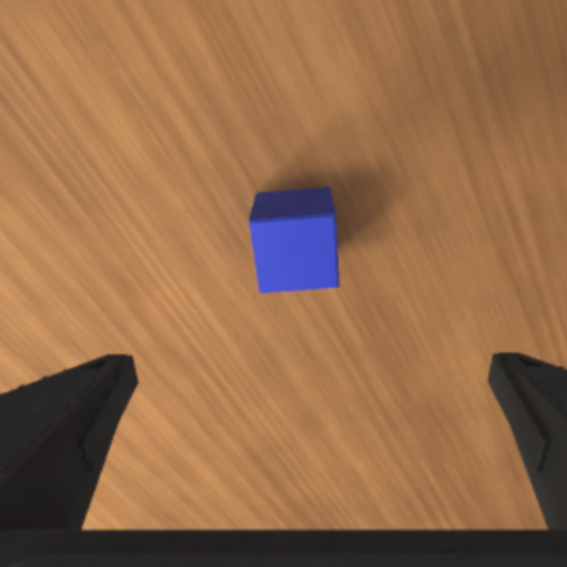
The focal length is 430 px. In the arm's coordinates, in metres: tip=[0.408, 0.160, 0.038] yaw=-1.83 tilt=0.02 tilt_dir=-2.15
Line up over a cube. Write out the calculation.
Cube: pixel (295, 239)
Going straight down, the gripper lands at: (306, 222)
Error right in the picture ≈ -0.005 m
Error up in the picture ≈ -0.009 m
Picture right, in the arm's axes = (cos(yaw), sin(yaw)) = (cos(-1.83), sin(-1.83)) = (-0.256, -0.967)
Picture up, in the arm's axes = (-sin(yaw), cos(yaw)) = (0.967, -0.256)
Move = error right * picture right + error up * picture up = -0.005 * (-0.256, -0.967) + (-0.009) * (0.967, -0.256) = (-0.007, 0.007) m
New position = tip + move = (0.408, 0.160) + (-0.007, 0.007) = (0.401, 0.167) m
Length of the move = sqrt((-0.007)^2 + 0.007^2) = 0.010 m
Lined up already (within 0.02 m)? 0.010 < 0.02, so yes
